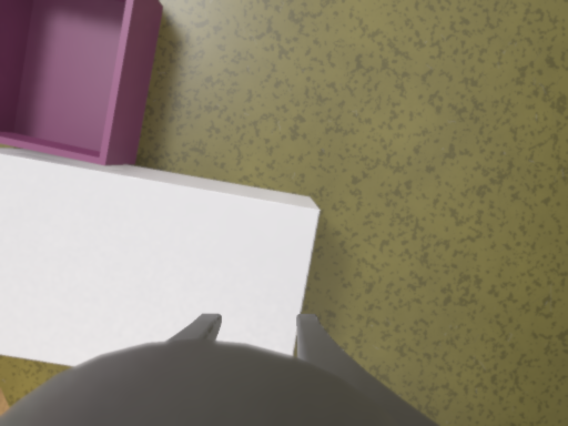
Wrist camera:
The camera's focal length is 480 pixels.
Question: What distance separates the bin at (x=77, y=75) from the camera? Tell me briefly.
Answer: It's 0.34 metres away.

Question: Does pixel (x=316, y=8) or the box at (x=143, y=257) sit farther from the camera? Tell me briefly.
Answer: The more distant is pixel (x=316, y=8).

Question: How far away from the viewer does pixel (x=531, y=83) sit? Tell me briefly.
Answer: Roughly 0.34 metres from the viewpoint.

Question: What distance is pixel (x=524, y=58) from the camera at? Tell me briefly.
Answer: 0.34 metres.

Question: What is the distance between the bin at (x=77, y=75) and the box at (x=143, y=257), measured point to point? Tell me briefly.
Answer: About 0.16 metres.

Question: Pixel (x=429, y=262) and pixel (x=524, y=58): distance? Tell me briefly.
Answer: About 0.16 metres, straight-line.

Question: Give me the range from the camera to pixel (x=468, y=8). Tell me briefly.
Answer: 0.34 metres.

